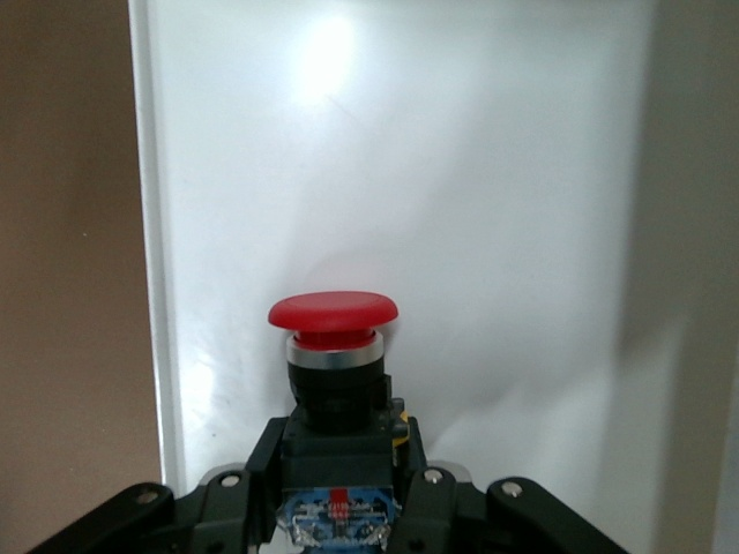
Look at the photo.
A straight line from the red cap seen at (x=333, y=311) to point (x=37, y=227) would be eleven inches long.
A straight line from point (x=124, y=180) to point (x=695, y=517) would be fourteen inches long.
A straight line from point (x=140, y=140) to point (x=392, y=154) would be four inches long.
A straight line from point (x=196, y=139) to point (x=120, y=478) would be twelve inches long.
The photo places the red cap seen at (x=333, y=311) at a depth of five inches.
Seen from the camera, point (x=695, y=517) lies at a depth of seven inches.
Relative to the camera, point (x=120, y=478) sits at a depth of thirteen inches.
